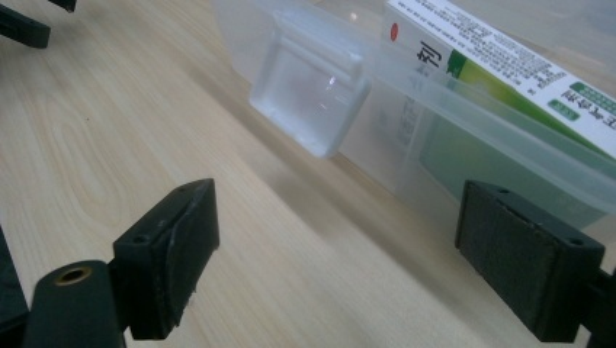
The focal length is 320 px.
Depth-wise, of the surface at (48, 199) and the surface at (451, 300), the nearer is the surface at (451, 300).
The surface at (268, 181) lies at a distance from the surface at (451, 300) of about 14 centimeters.
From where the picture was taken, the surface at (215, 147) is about 25 centimeters away.
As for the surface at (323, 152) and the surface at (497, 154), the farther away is the surface at (323, 152).
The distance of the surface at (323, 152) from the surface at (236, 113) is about 13 centimeters.
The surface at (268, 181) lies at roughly 23 centimeters from the camera.
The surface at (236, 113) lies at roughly 27 centimeters from the camera.
